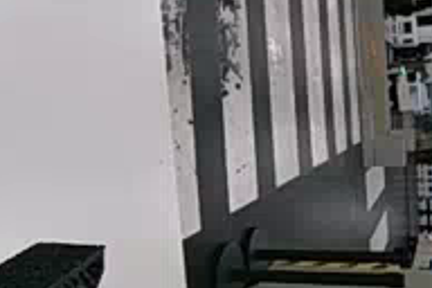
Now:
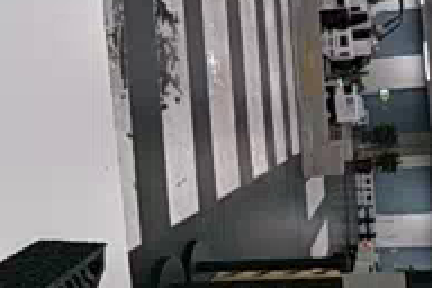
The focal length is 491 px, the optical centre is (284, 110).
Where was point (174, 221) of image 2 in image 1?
[233, 208]
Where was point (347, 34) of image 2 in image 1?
[411, 21]
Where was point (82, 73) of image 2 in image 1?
[135, 58]
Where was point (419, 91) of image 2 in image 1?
out of view
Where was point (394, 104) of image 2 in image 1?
out of view
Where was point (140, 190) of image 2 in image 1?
[200, 176]
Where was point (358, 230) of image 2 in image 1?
[419, 222]
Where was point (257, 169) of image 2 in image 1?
[317, 158]
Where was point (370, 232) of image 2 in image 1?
[430, 225]
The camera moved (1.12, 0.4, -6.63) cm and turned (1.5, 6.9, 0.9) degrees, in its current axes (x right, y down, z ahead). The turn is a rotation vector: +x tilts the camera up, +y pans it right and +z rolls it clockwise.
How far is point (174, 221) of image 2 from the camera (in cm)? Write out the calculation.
Same point in image 1: (233, 208)
Lens distortion: small
With the camera's turn undone = (233, 208) rotated by (-1.5, -6.9, -0.9) degrees = (173, 225)
Disparity in y = 225 − 221 = 4 px, too small to triangulate
Estimated depth ≈ 262.3 cm
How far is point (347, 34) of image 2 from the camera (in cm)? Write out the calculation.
Same point in image 1: (411, 21)
Lens distortion: small
With the camera's turn undone = (411, 21) rotated by (-1.5, -6.9, -0.9) degrees = (348, 35)
Disparity in x = 348 − 347 = 1 px, too small to triangulate
Estimated depth ≈ 935.8 cm
